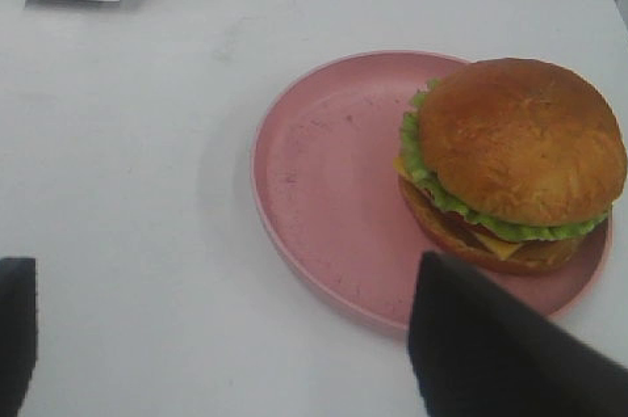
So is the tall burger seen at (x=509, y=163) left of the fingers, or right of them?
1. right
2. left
1
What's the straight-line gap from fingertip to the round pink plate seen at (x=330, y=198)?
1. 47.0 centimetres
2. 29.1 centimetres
2
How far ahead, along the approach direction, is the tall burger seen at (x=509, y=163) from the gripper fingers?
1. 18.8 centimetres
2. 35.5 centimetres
1
